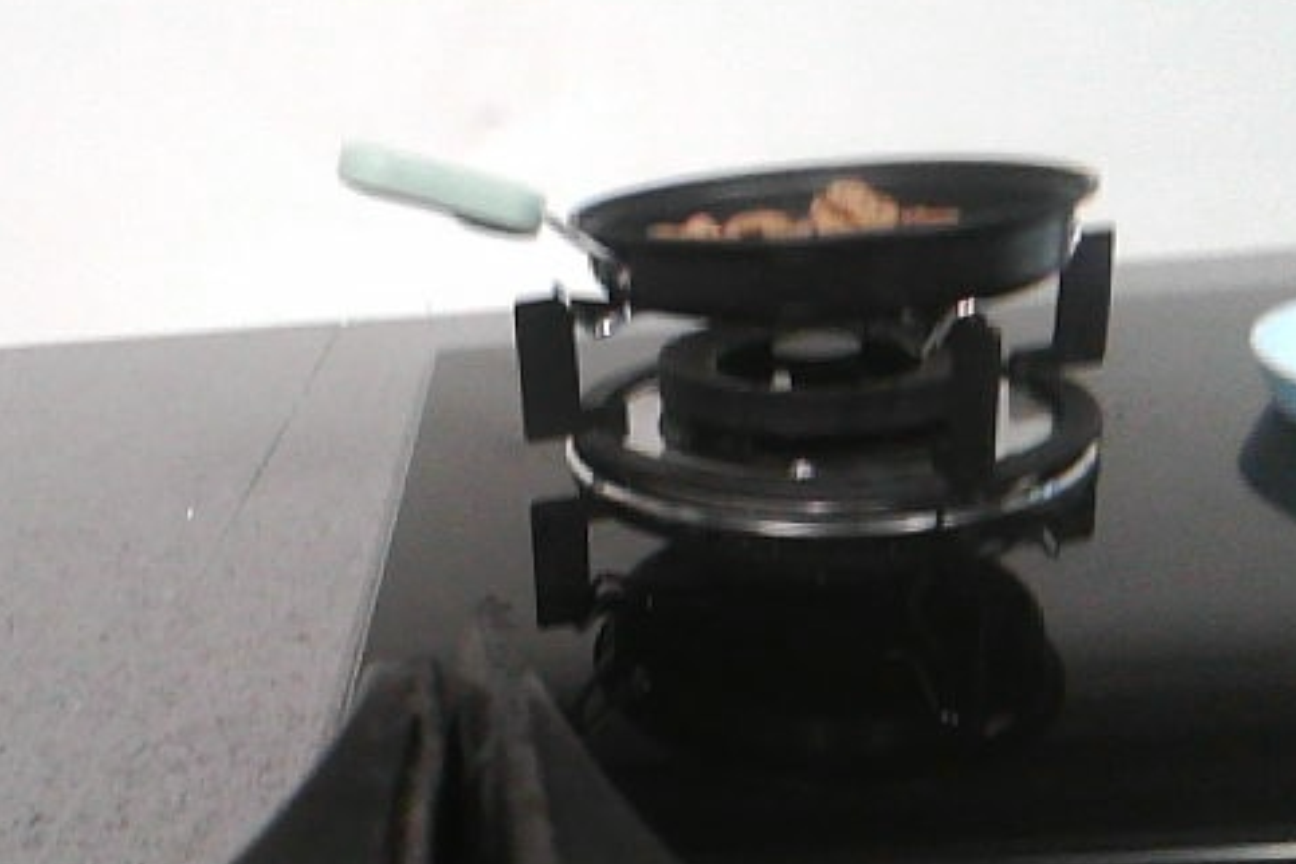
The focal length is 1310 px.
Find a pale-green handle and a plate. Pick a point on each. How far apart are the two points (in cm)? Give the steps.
Pale-green handle: pixel (390, 173), depth: about 38.5 cm
Plate: pixel (1278, 339), depth: about 46.1 cm
Gap in the image plane: about 30.7 cm
Depth gap = 46.1 - 38.5 = 7.6 cm
Distance = sqrt(gap in the image plane^2 + depth gap^2) = sqrt(30.7^2 + 7.6^2) = 31.6 cm
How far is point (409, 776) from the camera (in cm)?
10.1
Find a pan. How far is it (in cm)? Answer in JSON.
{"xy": [961, 264], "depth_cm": 35.1}
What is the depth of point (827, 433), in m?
0.409
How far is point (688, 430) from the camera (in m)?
0.440
